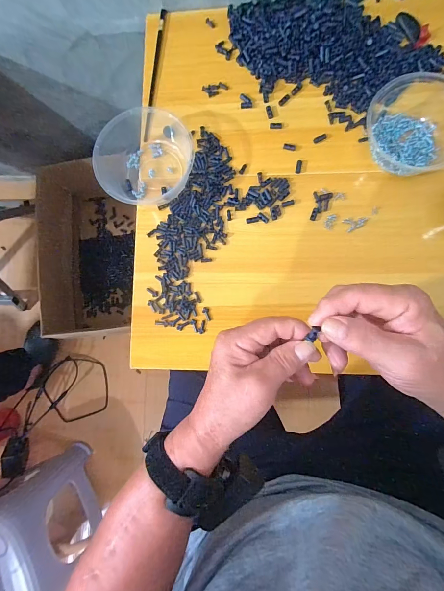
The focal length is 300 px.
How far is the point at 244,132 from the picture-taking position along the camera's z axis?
46.9 cm

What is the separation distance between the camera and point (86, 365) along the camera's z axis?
987mm

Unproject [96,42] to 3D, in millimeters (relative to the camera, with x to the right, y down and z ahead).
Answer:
(-238, -481, 571)

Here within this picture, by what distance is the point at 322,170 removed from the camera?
17.67 inches

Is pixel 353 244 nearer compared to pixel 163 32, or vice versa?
pixel 353 244

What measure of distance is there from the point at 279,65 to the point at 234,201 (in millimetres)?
219

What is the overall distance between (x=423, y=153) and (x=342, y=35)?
209 mm

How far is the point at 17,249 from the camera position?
107.8 centimetres

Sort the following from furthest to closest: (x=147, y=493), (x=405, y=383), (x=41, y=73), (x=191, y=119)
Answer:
(x=41, y=73) > (x=191, y=119) > (x=147, y=493) > (x=405, y=383)

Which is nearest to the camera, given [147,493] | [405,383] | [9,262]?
[405,383]

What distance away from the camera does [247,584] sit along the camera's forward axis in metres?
0.243

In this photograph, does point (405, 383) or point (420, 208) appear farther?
point (420, 208)

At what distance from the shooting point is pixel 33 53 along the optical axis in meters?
0.599

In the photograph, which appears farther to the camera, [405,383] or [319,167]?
[319,167]

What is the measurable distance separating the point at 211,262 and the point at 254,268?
0.066 meters

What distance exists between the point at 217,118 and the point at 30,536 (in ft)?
3.250

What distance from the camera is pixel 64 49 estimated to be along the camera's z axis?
1.930 feet

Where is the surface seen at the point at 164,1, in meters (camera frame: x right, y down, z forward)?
(-0.094, -0.483, 0.494)

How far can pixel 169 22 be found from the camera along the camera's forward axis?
0.500 m

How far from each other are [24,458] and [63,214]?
746 millimetres

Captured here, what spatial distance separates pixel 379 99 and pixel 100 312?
90.9cm

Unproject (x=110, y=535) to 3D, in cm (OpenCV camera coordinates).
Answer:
(-9.2, 19.9, 24.9)

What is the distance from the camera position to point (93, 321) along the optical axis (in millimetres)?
989
